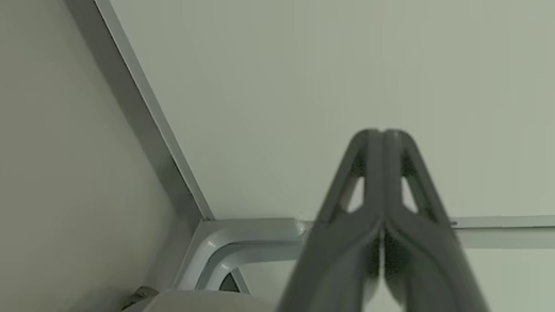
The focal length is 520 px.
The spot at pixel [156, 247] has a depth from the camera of 89.4 cm.
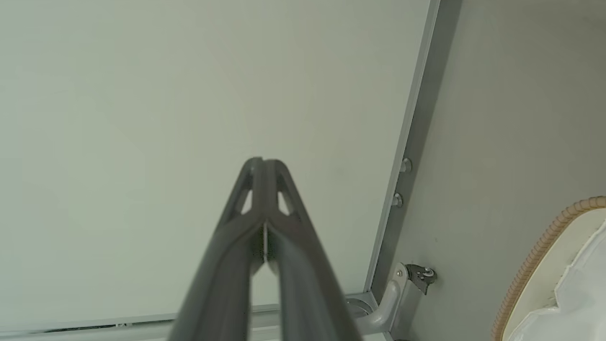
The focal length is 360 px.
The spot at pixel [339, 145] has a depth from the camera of 77.3 cm.
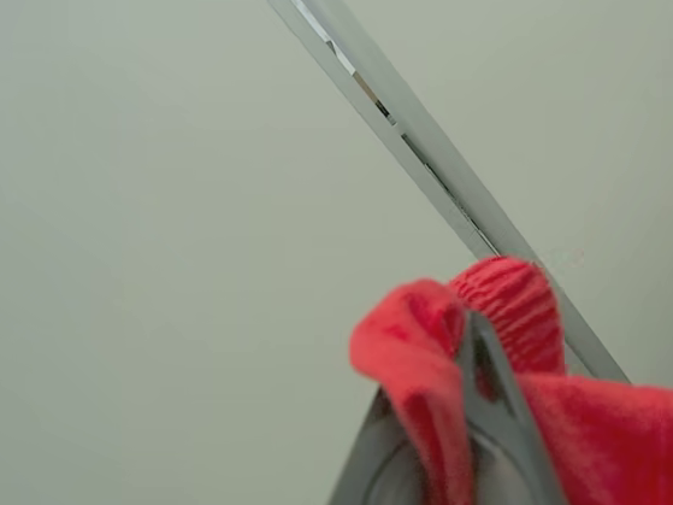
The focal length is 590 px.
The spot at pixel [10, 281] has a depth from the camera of 50.1 cm.
